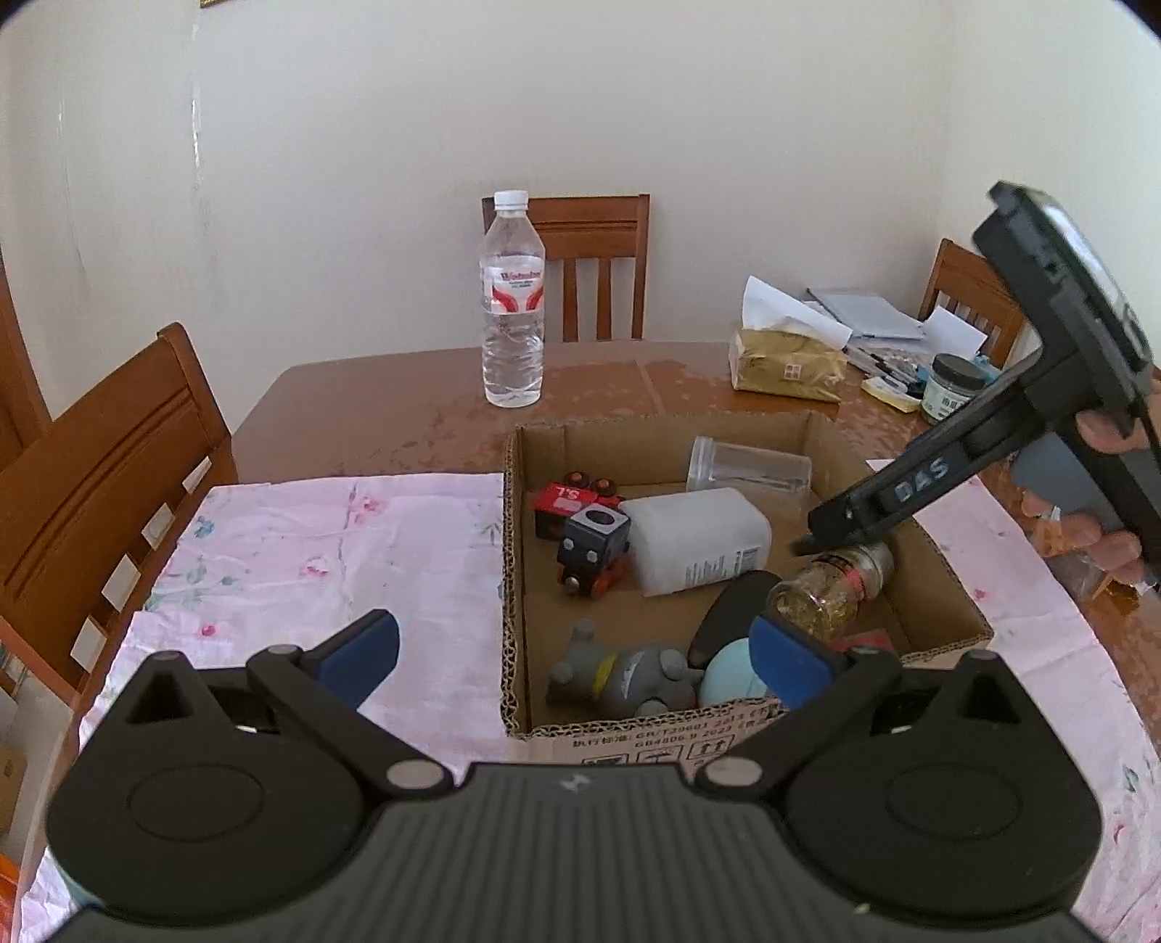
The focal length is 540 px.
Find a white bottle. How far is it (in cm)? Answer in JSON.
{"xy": [514, 250], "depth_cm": 46.9}
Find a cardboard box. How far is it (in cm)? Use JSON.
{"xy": [929, 616], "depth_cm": 27.0}
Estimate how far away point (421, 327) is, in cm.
129.9
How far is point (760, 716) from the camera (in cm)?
20.6
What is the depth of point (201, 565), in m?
0.35
